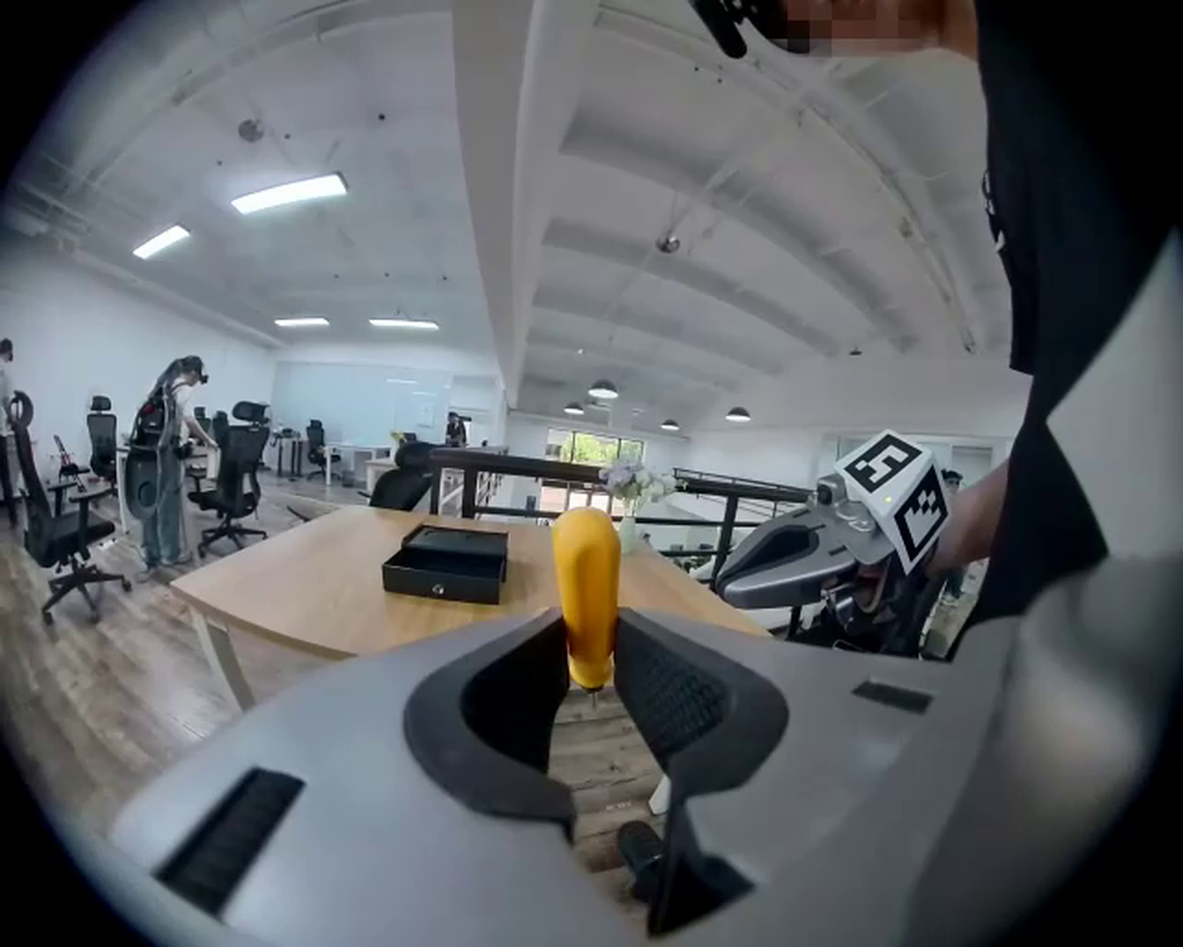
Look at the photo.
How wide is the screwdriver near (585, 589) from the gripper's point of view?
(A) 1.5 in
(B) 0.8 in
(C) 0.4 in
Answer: (B) 0.8 in
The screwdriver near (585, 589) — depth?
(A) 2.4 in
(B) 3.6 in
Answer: (B) 3.6 in
